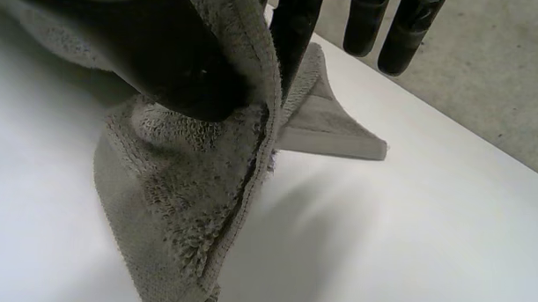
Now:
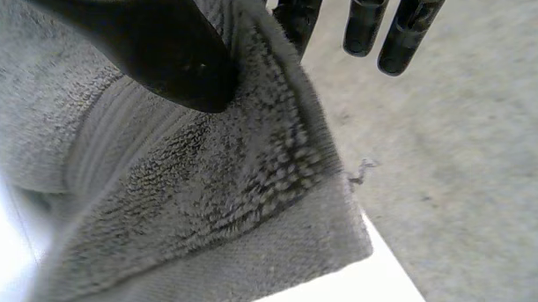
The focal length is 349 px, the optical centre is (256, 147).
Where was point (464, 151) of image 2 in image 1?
out of view
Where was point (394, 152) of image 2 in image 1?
[495, 58]
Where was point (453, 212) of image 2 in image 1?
out of view
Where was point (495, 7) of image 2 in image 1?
out of view
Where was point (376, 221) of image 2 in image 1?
[498, 141]
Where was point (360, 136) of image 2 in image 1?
[446, 57]
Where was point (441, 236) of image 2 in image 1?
out of view
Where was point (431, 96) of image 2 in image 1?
out of view
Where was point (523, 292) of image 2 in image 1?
out of view
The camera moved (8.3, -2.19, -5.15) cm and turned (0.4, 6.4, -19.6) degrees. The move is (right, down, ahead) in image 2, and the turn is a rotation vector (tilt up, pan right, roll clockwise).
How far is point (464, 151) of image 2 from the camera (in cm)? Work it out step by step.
Same point in image 1: out of view, so can't triangulate
Depth ≈ 55.9 cm
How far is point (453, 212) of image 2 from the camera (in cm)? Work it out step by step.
Same point in image 1: out of view, so can't triangulate
Depth ≈ 57.3 cm
